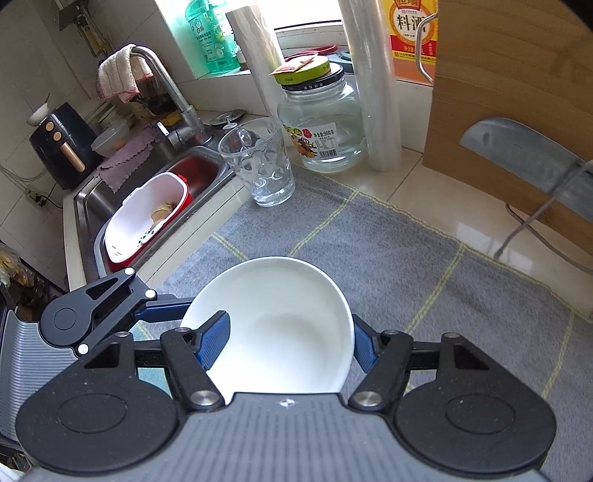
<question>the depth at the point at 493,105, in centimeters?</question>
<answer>16.2 cm.</answer>
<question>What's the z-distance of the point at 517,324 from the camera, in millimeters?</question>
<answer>About 176 mm from the camera.</answer>
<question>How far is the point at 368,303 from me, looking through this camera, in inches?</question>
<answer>The point at 368,303 sits about 9.4 in away.</answer>
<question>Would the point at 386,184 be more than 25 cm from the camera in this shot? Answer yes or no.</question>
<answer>Yes</answer>
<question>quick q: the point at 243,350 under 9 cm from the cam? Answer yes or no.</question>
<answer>No</answer>
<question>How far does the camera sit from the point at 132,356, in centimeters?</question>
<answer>About 6.8 cm from the camera.</answer>
